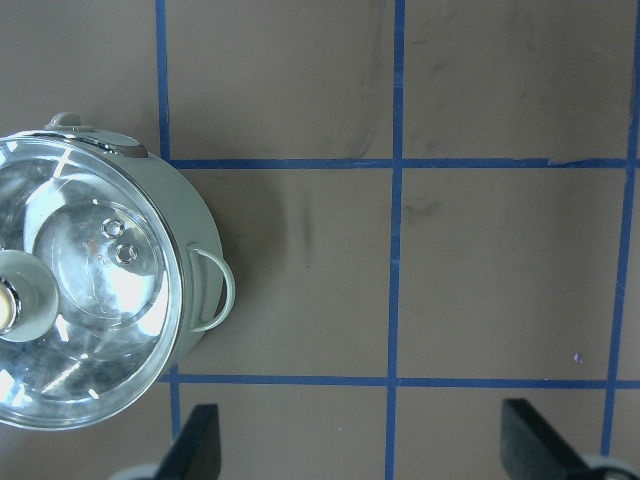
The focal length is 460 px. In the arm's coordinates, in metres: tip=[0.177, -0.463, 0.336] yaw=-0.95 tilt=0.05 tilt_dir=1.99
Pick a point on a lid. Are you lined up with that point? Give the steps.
Lid: at (92, 292)
Going straight down, the gripper lands at: (350, 268)
Gap right in the picture ≈ -0.251 m
Gap up in the picture ≈ -0.012 m
Picture right, in the arm's axes = (cos(yaw), sin(yaw)) = (cos(-0.95), sin(-0.95)) = (0.582, -0.813)
Picture up, in the arm's axes = (-sin(yaw), cos(yaw)) = (0.813, 0.582)
Move = gap right × picture right + gap up × picture up = -0.251 × (0.582, -0.813) + (-0.012) × (0.813, 0.582) = (-0.156, 0.197) m
Target = tip + move = (0.177, -0.463) + (-0.156, 0.197) = (0.021, -0.266) m
Distance to move = √((-0.156)² + 0.197²) = 0.251 m
Lined up (within 0.02 m)? 0.251 ≥ 0.02, so no
